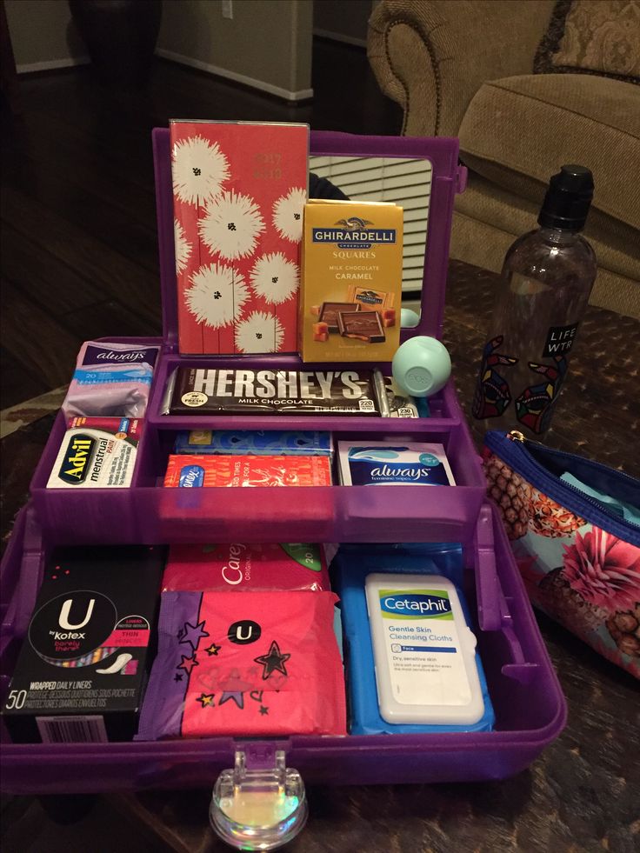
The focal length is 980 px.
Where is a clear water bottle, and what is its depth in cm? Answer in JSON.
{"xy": [538, 311], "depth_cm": 91.2}
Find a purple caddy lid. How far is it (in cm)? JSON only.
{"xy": [338, 146], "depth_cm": 84.0}
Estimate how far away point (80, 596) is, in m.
0.705
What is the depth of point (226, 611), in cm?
71.9
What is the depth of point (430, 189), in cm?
85.4
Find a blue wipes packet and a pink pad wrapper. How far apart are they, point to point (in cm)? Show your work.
Blue wipes packet: at (363, 629), depth ≈ 72.8 cm
Pink pad wrapper: at (244, 667), depth ≈ 68.4 cm
Difference across the image ≈ 8.6 cm
Depth difference = 72.8 - 68.4 = 4.4 cm
Straight-line distance = sqrt(difference across the image^2 + depth difference^2) = sqrt(8.6^2 + 4.4^2) = 9.7 cm
